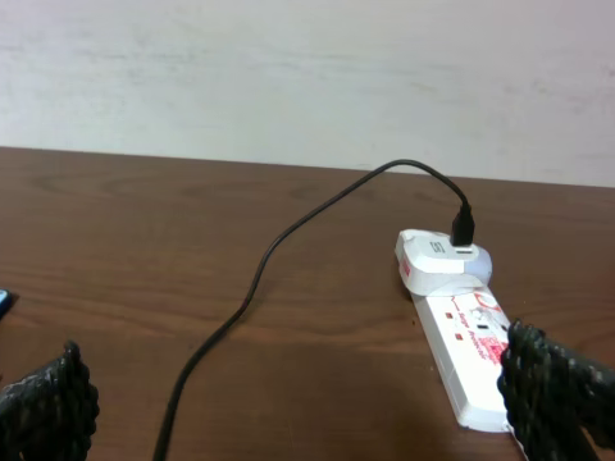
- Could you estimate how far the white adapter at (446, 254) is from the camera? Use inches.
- About 13.4 inches.
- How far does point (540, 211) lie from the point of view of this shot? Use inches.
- About 21.8 inches.
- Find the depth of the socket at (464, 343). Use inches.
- About 12.0 inches.
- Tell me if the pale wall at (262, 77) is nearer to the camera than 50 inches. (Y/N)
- Y.
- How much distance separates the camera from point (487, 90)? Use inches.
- About 22.4 inches.
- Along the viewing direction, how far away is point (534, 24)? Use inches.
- About 20.7 inches.
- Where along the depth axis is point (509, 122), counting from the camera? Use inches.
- About 23.3 inches.
